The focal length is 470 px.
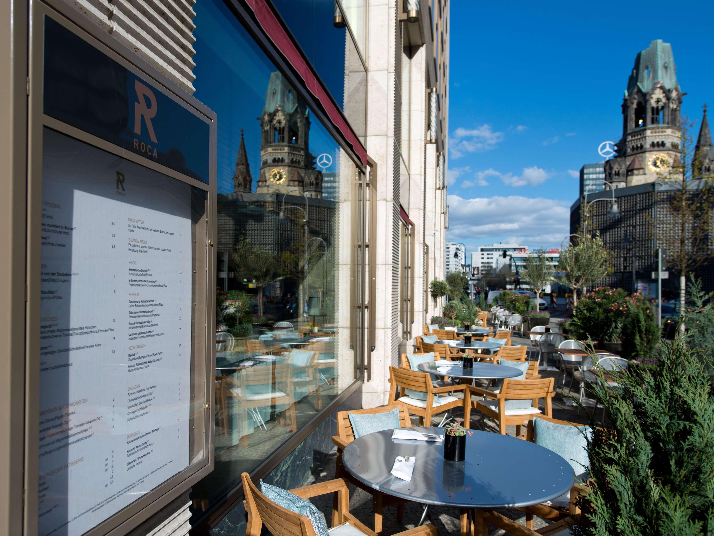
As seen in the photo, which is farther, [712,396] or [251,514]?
[251,514]

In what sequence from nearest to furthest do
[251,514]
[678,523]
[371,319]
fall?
[678,523], [251,514], [371,319]

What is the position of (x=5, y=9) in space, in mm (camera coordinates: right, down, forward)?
(-807, -592, 1086)

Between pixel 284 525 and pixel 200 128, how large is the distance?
5.53 ft

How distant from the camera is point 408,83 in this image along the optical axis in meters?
12.8

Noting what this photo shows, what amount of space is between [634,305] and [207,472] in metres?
10.7

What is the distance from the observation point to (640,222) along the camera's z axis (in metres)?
62.7

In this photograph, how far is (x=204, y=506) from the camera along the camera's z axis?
2.49 meters

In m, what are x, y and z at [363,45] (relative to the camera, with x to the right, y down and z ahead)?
(0.10, -3.38, 7.19)

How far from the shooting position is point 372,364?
7367 millimetres

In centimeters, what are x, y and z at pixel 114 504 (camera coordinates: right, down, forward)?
(-77, 75, 151)

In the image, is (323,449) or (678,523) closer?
(678,523)

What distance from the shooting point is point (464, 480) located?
2.73 m

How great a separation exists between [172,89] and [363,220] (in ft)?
17.0

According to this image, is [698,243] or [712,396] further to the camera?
[698,243]

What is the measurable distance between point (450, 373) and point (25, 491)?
5.60 metres

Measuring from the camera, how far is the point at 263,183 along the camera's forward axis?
3.38m

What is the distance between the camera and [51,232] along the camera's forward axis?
1.28 meters

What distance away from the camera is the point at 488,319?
74.0 ft

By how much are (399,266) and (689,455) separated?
312 inches

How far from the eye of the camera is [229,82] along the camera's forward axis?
2.87 m

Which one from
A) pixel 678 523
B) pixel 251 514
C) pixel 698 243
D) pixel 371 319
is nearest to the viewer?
pixel 678 523

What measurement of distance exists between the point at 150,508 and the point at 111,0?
172 centimetres
